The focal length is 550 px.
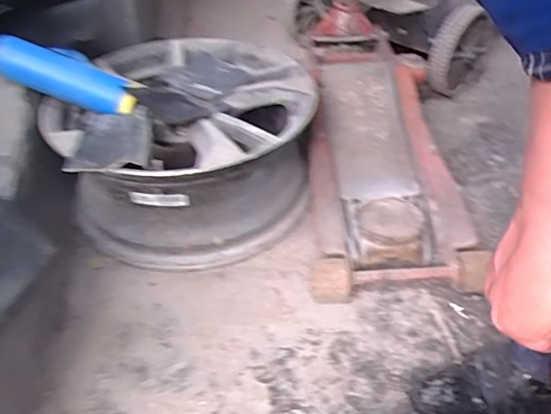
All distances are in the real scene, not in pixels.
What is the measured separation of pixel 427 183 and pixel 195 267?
40.0cm

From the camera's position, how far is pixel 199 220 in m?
0.81

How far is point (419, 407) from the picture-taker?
2.093 ft

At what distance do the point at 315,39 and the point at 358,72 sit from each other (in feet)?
0.52

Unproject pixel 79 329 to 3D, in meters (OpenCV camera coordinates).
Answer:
(-0.268, 0.168, 0.747)

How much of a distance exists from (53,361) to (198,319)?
0.20 metres

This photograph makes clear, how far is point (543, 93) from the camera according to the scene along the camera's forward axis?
0.996 ft

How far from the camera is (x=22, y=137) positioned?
2.486ft

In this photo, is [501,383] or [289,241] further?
[289,241]

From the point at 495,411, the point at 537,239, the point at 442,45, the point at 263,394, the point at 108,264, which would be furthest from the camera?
the point at 442,45

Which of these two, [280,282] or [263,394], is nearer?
[263,394]

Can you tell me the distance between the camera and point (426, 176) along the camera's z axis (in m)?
0.91

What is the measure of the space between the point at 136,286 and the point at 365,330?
340mm

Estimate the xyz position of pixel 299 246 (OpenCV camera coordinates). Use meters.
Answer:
(0.038, 0.064, 0.878)

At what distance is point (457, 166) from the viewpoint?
102.9 cm

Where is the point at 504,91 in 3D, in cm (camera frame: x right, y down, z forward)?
(51.8, -26.2, 123.4)

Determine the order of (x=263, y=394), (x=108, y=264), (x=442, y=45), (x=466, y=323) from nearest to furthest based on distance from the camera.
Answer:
(x=263, y=394) → (x=466, y=323) → (x=108, y=264) → (x=442, y=45)

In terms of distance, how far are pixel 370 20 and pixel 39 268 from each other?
875 millimetres

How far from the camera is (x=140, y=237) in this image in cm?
83.1

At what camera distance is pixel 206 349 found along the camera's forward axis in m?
0.73

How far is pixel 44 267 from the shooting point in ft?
1.84

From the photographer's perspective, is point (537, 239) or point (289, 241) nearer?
point (537, 239)

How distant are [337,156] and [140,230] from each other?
0.35m
